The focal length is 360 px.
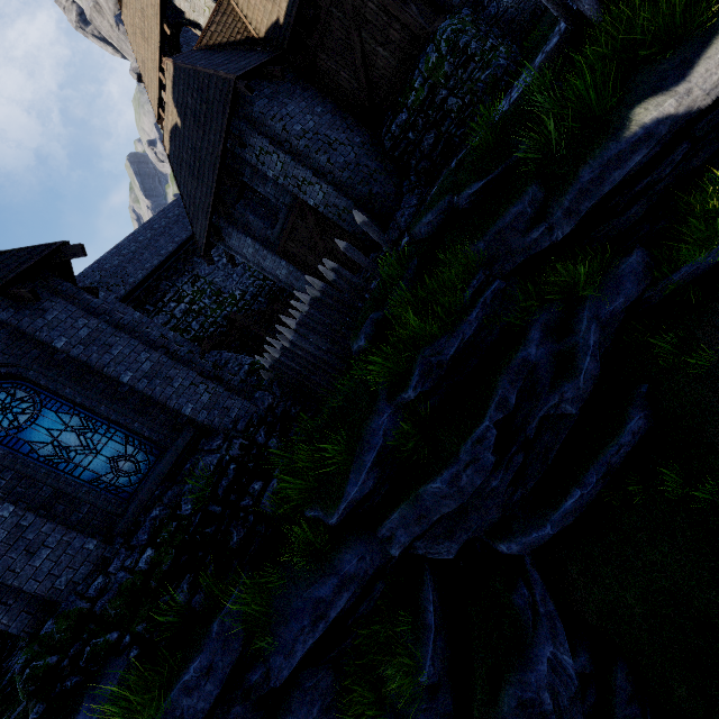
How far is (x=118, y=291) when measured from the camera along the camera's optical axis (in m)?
21.0

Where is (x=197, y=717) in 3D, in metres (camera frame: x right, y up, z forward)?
(-2.40, -5.28, 5.31)

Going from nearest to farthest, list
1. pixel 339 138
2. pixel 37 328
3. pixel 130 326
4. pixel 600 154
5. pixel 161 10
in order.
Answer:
pixel 600 154
pixel 37 328
pixel 130 326
pixel 339 138
pixel 161 10

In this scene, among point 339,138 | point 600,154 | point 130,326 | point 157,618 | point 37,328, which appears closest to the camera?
point 600,154

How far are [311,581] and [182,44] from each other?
85.2ft

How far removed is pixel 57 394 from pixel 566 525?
10.6 meters

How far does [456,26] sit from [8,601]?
1588 centimetres

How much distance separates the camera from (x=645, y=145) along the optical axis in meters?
5.24

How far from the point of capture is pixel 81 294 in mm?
8625

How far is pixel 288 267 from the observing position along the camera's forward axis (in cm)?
1411

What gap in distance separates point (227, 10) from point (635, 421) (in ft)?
55.0

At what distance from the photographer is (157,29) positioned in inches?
572

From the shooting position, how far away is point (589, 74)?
19.0 ft

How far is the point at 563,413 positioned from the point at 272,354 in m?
6.78

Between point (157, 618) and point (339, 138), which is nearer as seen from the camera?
point (157, 618)

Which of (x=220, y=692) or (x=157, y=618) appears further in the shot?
(x=157, y=618)

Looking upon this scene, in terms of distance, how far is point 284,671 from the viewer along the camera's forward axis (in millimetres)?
6012

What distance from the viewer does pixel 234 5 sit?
11875mm

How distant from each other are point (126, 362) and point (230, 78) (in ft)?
25.3

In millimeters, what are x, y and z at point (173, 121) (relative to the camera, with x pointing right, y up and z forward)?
(-6477, 8277, 12523)

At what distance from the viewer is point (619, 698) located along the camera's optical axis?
6254 millimetres

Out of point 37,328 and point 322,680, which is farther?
point 37,328

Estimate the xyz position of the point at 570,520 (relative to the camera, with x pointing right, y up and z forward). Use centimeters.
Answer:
(366, -280, 625)
